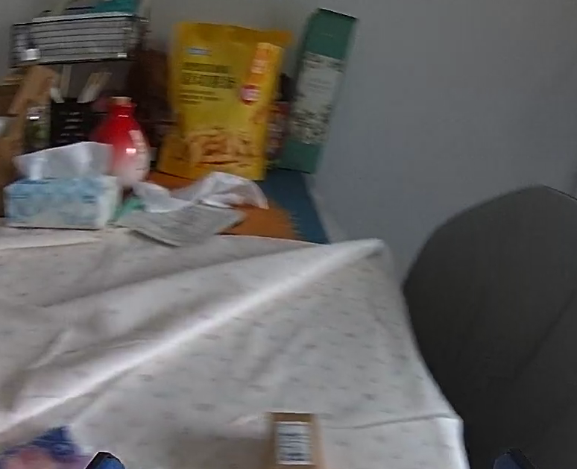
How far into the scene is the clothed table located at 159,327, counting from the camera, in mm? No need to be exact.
373

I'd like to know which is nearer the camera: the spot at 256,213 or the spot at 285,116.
spot at 256,213

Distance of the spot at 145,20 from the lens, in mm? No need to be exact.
889

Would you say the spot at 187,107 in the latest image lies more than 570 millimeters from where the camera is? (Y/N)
Y

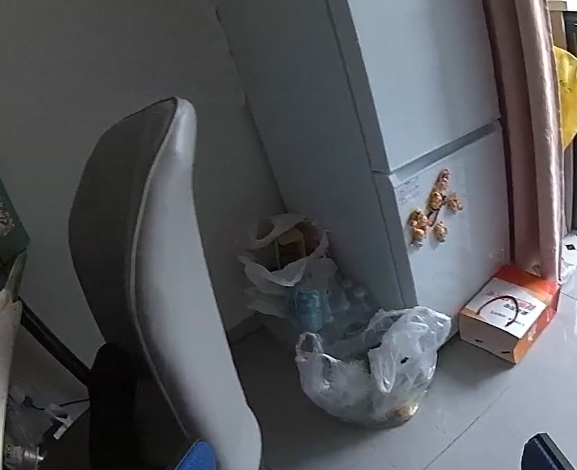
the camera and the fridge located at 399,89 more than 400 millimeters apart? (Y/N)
Y

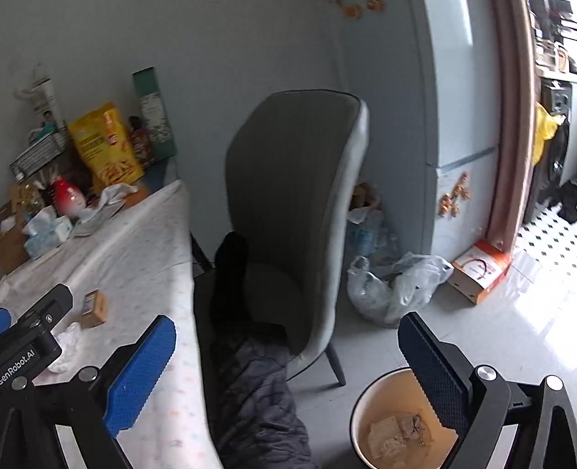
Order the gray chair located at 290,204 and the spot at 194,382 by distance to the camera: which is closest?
spot at 194,382

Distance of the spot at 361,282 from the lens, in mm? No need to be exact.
1008

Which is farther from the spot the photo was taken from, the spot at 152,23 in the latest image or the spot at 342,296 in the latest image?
spot at 342,296 in the latest image

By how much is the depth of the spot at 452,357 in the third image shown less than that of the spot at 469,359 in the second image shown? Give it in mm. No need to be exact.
956

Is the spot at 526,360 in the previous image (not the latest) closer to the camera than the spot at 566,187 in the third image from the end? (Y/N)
Y

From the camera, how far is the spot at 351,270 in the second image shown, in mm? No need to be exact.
1146

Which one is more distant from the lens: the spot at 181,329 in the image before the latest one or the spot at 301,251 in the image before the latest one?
spot at 301,251 in the image before the latest one

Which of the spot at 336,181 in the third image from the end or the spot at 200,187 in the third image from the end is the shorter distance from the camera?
spot at 200,187 in the third image from the end

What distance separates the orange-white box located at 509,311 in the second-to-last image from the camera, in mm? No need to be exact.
986

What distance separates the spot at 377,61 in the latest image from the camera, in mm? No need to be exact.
802

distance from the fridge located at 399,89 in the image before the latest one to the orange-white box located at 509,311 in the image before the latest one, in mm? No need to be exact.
668

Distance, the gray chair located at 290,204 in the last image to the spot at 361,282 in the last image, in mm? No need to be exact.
500

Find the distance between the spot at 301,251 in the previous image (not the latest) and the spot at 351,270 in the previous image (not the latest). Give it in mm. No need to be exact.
155

